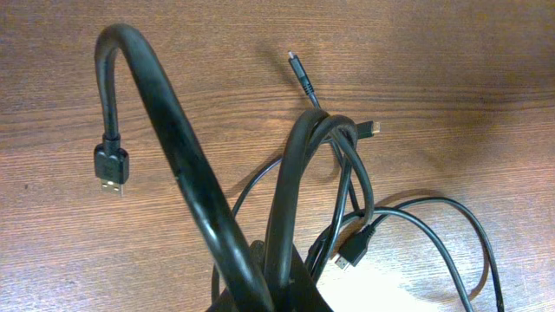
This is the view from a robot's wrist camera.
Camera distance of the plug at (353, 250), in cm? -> From the viewpoint of this photo, the plug at (353, 250) is 28.0 centimetres away.
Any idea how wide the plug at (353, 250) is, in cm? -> Side to side, the width of the plug at (353, 250) is about 2.2 centimetres.
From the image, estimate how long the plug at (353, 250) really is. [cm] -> Judging from the image, the plug at (353, 250) is about 5.1 centimetres long.
